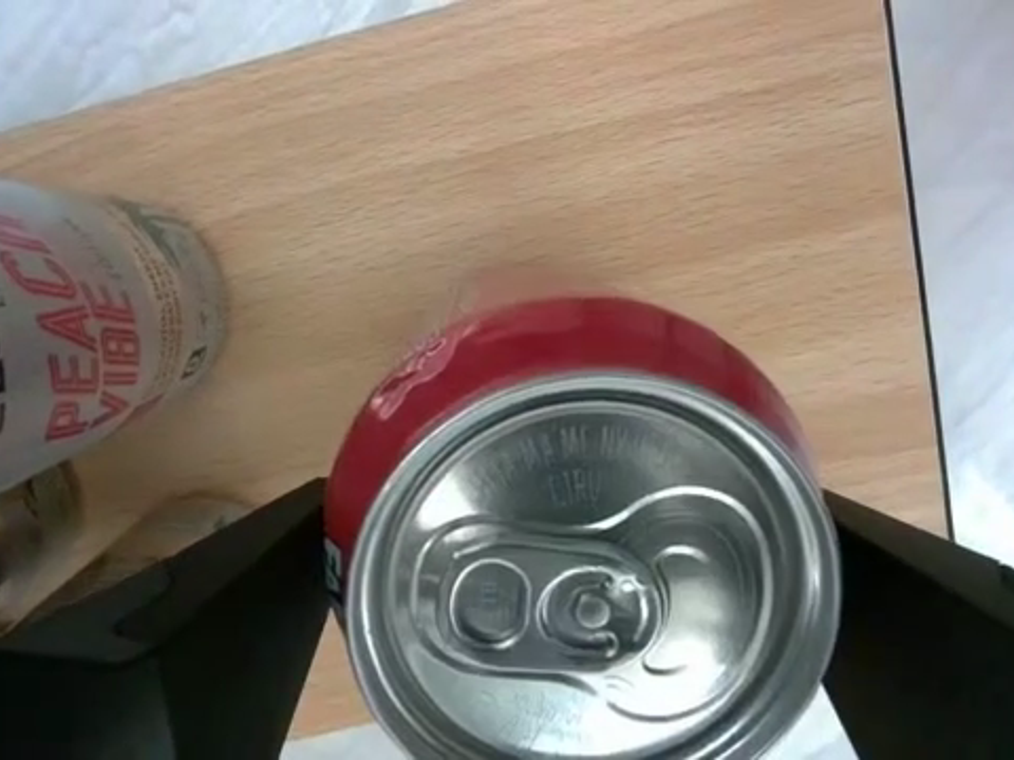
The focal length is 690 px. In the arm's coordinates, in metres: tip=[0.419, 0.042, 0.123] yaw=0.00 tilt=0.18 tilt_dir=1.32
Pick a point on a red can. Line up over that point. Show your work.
Red can: at (586, 526)
Spot straight below the gripper: (549, 506)
Offset right in the picture: about 0.000 m
Offset up in the picture: about 0.008 m, ignoring height (the point only appears below the landing spot because of the viewpoint)
Picture right, in the arm's axes = (cos(yaw), sin(yaw)) = (cos(0.00), sin(0.00)) = (1.000, 0.000)
Picture up, in the arm's axes = (-sin(yaw), cos(yaw)) = (0.000, 1.000)
Move = offset right * picture right + offset up * picture up = 0.000 * (1.000, 0.000) + 0.008 * (0.000, 1.000) = (0.000, 0.008) m
Goal = tip + move = (0.419, 0.042) + (0.000, 0.008) = (0.419, 0.050) m
Distance to move = sqrt(0.000^2 + 0.008^2) = 0.008 m
Lined up before moving (within 0.02 m)? 0.008 < 0.02, so yes
